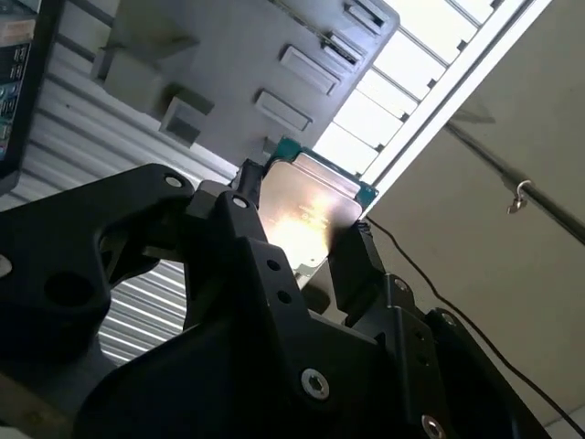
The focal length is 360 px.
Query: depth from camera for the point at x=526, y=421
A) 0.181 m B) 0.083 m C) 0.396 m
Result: B
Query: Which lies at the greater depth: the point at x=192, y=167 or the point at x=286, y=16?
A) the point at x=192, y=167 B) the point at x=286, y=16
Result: A
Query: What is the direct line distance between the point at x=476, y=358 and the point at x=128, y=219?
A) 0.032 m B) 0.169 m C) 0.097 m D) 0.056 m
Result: C
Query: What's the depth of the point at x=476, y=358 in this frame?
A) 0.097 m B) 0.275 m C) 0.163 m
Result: A
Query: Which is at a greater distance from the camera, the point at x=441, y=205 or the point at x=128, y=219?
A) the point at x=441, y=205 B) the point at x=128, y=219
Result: A
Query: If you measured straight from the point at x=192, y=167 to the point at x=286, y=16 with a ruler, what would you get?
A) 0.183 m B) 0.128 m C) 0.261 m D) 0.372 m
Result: A
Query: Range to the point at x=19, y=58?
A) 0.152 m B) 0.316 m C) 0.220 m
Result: B
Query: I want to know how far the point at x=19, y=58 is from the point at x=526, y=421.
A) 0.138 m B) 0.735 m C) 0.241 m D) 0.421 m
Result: D
